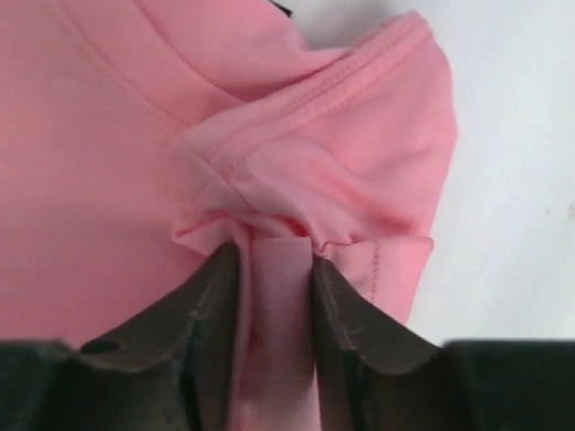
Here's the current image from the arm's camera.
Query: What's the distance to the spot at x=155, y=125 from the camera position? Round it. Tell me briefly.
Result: Depth: 15 centimetres.
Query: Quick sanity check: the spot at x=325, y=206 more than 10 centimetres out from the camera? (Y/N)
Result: Y
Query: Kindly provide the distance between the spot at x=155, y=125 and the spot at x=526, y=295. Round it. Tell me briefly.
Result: About 22 centimetres apart.
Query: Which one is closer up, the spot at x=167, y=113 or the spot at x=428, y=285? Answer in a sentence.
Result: It looks like the spot at x=167, y=113 is nearer.
